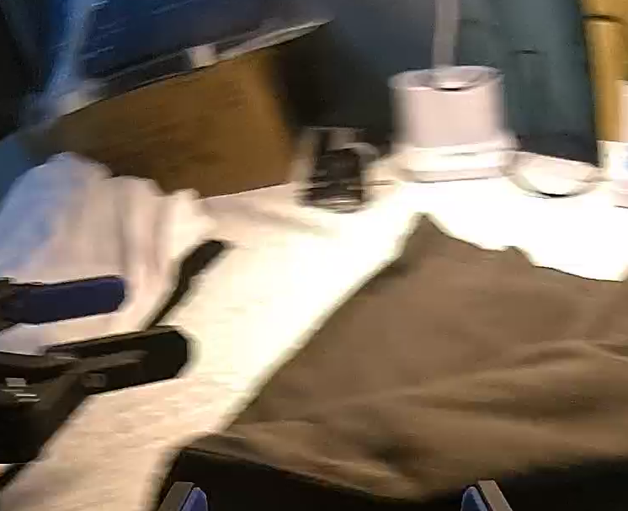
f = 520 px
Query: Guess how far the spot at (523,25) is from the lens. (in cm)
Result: 38.3
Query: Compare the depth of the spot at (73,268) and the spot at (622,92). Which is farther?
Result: spot at (73,268)
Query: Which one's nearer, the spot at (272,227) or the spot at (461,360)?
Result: spot at (461,360)
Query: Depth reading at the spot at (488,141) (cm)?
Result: 44.6
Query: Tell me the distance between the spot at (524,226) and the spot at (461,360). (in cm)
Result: 15.2
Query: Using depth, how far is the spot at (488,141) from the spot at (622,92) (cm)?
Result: 13.5
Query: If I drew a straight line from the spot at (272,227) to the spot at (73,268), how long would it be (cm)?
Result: 16.9
